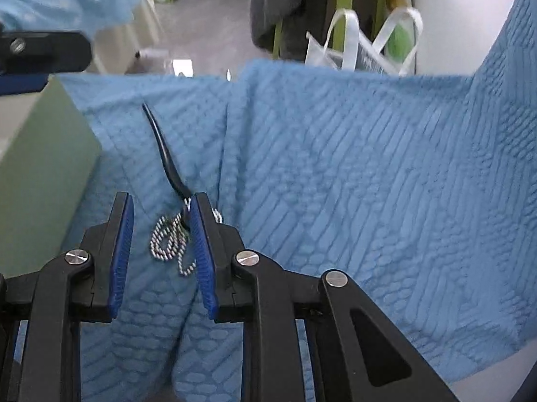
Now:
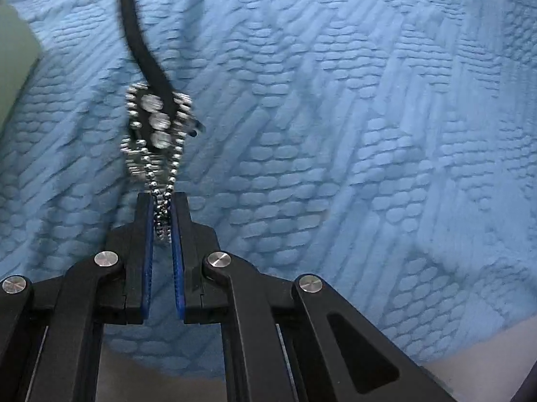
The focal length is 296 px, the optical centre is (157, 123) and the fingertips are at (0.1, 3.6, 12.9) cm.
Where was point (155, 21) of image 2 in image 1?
[211, 139]
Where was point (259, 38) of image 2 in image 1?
[300, 161]
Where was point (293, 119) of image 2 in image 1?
[322, 234]
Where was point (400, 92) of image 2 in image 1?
[403, 202]
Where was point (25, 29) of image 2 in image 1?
[83, 122]
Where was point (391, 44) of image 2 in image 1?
[401, 158]
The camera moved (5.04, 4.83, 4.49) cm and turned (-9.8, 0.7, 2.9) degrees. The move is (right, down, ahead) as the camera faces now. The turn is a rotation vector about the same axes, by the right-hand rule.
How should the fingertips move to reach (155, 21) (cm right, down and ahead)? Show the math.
In image 1: (211, 139)
Lens distortion: too large to triangulate
Estimated depth ~ 23.4 cm
Right of the camera ~ -0.2 cm
Down from the camera ~ -8.5 cm
Offset = (right, down, depth) - fingertips = (-0.2, -8.5, 23.4) - (0.1, 3.6, 12.9) = (-0.3, -12.1, 10.5) cm
Between the fingers? no
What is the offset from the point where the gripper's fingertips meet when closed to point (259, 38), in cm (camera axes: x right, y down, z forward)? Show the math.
In image 1: (300, 161)
Lens distortion: too large to triangulate
Estimated depth ~ 20.1 cm
Right of the camera ~ 7.5 cm
Down from the camera ~ -6.3 cm
Offset = (right, down, depth) - fingertips = (7.5, -6.3, 20.1) - (0.1, 3.6, 12.9) = (7.4, -9.9, 7.2) cm
Between the fingers? no
